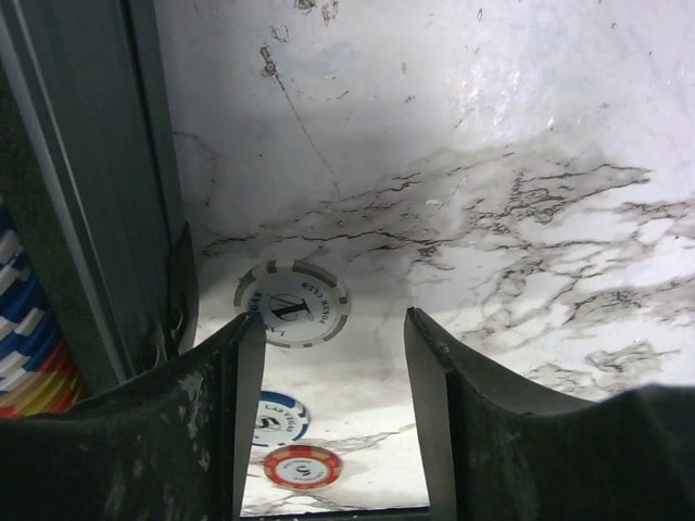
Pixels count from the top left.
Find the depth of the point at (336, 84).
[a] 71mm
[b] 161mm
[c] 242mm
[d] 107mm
[d]
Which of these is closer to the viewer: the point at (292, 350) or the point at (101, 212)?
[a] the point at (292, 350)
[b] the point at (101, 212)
[b]
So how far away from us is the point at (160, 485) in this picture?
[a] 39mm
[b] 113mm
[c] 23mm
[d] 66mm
[d]
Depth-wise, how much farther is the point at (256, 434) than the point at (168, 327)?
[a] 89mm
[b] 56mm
[a]
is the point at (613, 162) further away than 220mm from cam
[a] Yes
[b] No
[b]
